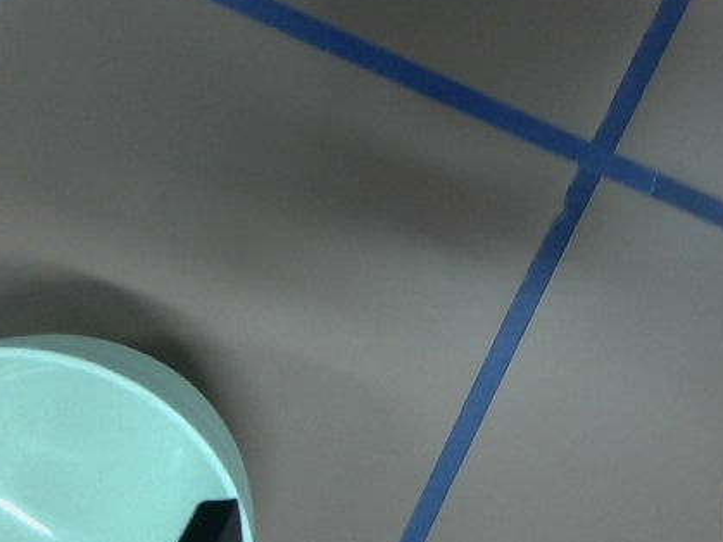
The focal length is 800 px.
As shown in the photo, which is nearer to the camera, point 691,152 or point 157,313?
point 691,152

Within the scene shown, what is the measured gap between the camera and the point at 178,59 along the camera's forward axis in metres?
0.299

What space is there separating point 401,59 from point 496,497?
0.182m

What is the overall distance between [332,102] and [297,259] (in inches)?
2.46

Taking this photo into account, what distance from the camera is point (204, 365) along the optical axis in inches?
12.92

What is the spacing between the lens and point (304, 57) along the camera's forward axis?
0.296 metres

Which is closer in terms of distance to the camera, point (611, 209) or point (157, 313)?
point (611, 209)

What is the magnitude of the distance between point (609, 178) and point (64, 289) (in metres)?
0.216

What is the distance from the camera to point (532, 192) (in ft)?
0.995

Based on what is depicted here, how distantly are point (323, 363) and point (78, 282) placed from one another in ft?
0.330

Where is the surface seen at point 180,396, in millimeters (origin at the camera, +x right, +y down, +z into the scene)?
(-60, 42, 276)

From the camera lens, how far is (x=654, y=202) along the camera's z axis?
302mm

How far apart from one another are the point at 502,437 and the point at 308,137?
0.144 metres

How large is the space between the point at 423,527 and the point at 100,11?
0.240 meters

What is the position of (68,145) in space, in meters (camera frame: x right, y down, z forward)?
(-0.111, -0.048, 0.309)

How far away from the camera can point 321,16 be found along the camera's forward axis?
0.959 ft

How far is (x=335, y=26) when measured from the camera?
29.3 centimetres

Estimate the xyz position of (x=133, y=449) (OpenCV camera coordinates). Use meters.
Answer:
(-0.090, 0.071, 0.330)

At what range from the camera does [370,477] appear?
0.335 m

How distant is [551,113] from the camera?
0.296m
